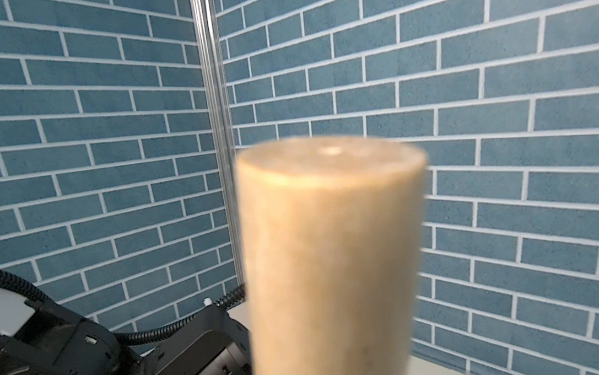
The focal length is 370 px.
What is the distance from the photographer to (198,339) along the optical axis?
0.749 feet

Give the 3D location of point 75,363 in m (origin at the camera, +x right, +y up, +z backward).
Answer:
(-0.130, -0.096, -0.211)

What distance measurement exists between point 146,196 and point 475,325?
660mm

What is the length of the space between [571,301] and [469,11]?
37.7cm

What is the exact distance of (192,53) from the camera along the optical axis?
33.95 inches

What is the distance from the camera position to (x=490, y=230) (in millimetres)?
516

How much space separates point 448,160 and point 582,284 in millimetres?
233

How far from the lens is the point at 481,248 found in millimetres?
528

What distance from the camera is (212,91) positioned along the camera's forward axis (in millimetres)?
877

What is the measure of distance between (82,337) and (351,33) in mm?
559

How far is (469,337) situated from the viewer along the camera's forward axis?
55.6 centimetres

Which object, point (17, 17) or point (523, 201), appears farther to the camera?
point (17, 17)

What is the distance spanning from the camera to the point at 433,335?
1.967 feet

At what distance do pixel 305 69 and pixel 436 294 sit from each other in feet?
1.434

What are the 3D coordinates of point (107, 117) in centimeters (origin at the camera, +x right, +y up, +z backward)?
(-35.0, 11.1, -73.8)

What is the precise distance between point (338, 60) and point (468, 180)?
0.935 feet

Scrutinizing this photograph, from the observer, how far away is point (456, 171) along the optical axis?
21.31 inches

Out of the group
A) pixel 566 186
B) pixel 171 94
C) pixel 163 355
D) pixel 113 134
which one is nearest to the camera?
pixel 163 355

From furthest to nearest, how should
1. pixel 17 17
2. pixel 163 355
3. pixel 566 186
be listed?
pixel 17 17 → pixel 566 186 → pixel 163 355

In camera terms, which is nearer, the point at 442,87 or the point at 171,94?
the point at 442,87

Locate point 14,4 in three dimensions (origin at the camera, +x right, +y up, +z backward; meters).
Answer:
(-0.431, 0.251, -0.652)

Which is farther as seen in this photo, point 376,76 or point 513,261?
point 376,76

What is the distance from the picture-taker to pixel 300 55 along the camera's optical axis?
718 millimetres
